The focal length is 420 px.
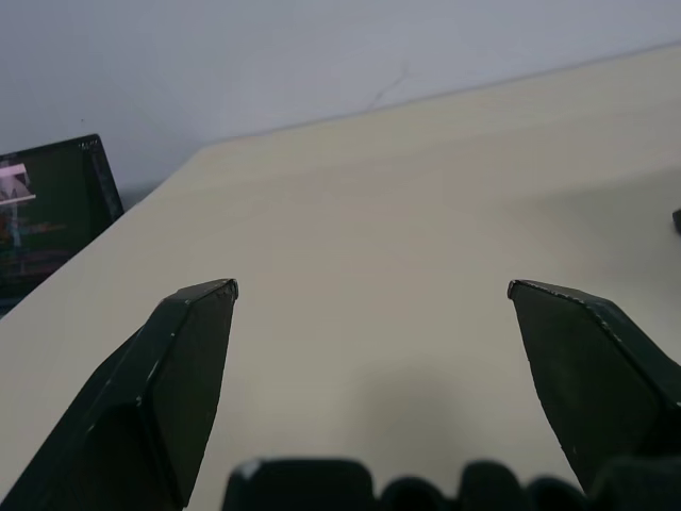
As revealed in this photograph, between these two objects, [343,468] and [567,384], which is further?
[567,384]

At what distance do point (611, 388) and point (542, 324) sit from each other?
2.3cm

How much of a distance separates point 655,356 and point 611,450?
0.68 inches

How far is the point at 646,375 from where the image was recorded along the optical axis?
2.43 inches

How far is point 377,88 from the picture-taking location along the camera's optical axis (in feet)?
2.06

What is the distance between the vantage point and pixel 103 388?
0.197ft

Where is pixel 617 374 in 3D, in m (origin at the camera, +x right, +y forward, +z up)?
(0.044, 0.066, -0.019)

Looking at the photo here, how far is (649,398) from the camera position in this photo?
60 millimetres

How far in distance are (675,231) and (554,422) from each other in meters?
0.21

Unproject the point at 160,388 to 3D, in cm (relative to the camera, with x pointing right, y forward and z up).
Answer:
(-2.7, 6.2, -1.9)

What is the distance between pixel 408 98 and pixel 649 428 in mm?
630

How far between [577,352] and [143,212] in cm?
48.8

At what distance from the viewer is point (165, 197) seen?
506 millimetres

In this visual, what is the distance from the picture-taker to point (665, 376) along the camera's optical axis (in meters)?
0.06

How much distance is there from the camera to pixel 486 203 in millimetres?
312

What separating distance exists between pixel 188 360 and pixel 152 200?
0.49 meters

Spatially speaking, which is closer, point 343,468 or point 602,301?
point 343,468

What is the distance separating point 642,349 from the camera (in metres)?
0.07

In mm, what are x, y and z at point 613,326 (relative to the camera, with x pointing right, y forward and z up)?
(46, 70, -12)

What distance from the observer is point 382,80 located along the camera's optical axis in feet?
2.03
